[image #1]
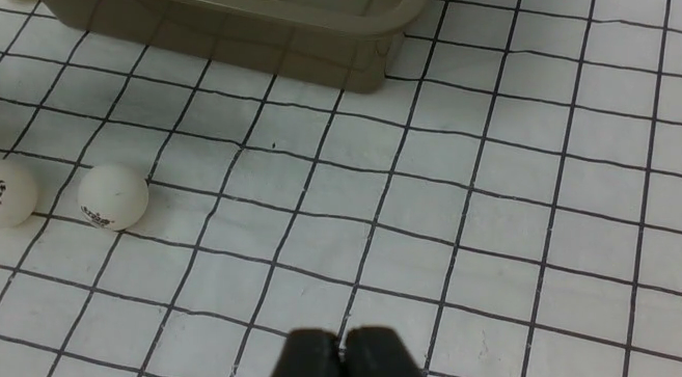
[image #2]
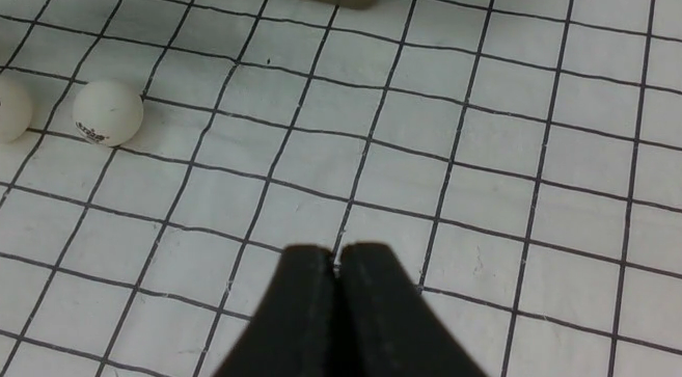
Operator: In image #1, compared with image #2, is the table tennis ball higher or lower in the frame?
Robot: lower
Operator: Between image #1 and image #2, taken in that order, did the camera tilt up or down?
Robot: down
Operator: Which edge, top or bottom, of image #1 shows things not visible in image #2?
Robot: top
